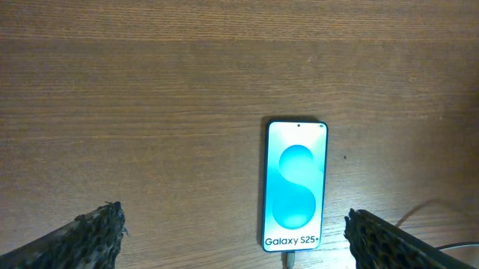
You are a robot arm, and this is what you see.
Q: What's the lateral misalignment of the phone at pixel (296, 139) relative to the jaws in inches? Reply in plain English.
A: That's 2.6 inches right.
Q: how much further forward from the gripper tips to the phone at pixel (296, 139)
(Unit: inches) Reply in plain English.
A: 7.3 inches or so.
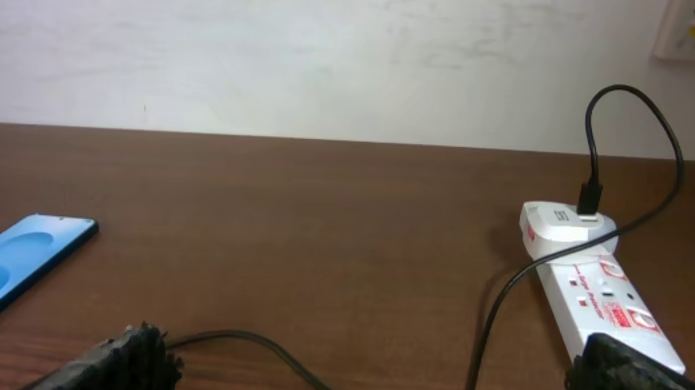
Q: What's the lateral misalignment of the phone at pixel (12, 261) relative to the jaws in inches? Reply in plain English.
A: That's 12.1 inches left.
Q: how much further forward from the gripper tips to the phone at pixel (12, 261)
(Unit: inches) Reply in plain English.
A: 9.1 inches or so.
